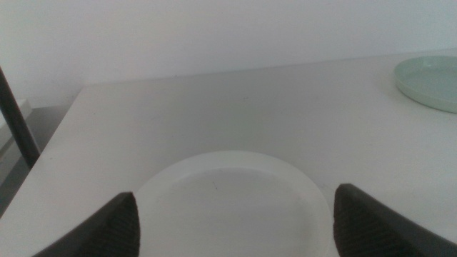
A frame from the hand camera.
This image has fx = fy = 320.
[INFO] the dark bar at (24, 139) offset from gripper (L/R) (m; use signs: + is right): -0.260
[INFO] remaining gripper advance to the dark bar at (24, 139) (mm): 278
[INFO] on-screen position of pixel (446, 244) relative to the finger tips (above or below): below
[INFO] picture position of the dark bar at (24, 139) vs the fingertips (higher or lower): higher
